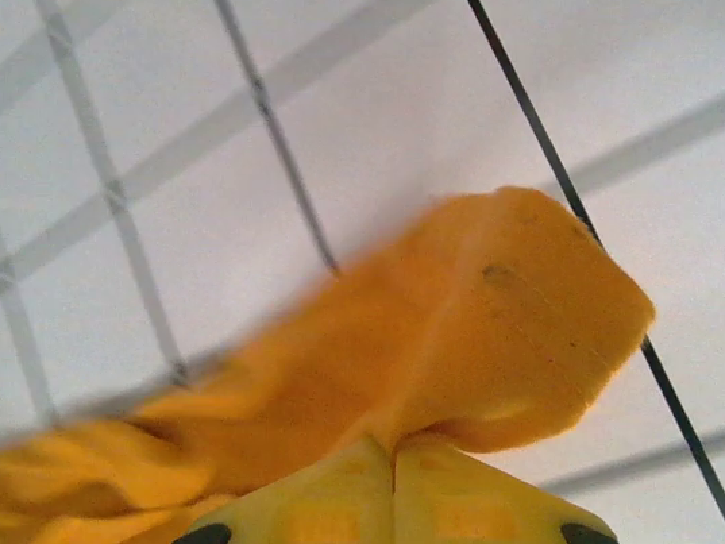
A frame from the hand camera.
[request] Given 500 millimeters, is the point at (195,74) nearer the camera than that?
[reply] Yes
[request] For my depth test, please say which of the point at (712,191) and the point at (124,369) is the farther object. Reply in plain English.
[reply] The point at (124,369) is deeper.
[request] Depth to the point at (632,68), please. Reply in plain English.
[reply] 181 millimeters from the camera.
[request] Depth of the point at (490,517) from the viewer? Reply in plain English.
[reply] Close to 70 millimeters.
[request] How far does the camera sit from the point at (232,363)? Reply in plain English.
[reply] It's 248 millimeters away.
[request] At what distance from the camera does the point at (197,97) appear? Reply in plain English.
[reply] 258 millimeters, roughly.
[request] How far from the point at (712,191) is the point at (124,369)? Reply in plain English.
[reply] It's about 273 millimeters.
